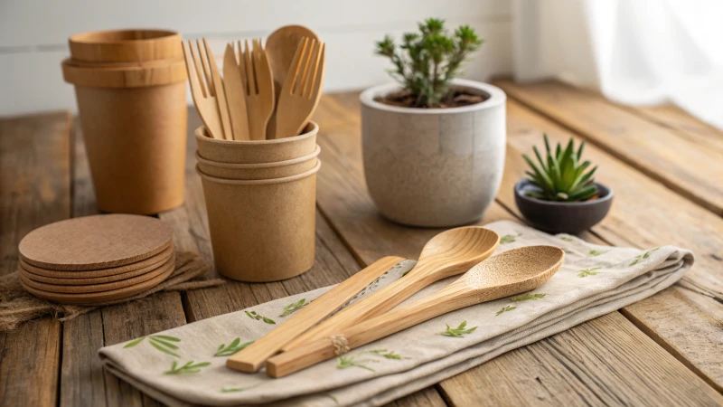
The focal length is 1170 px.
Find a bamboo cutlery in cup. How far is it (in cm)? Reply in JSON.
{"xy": [257, 159], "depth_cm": 72.8}
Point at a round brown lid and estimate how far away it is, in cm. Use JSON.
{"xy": [96, 241], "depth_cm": 75.0}
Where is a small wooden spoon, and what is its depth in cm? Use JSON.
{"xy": [431, 306], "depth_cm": 67.9}
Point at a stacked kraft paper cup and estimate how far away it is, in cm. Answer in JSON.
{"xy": [132, 116], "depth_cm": 85.2}
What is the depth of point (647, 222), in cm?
86.6
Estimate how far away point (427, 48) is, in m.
0.827
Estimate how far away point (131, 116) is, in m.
0.852
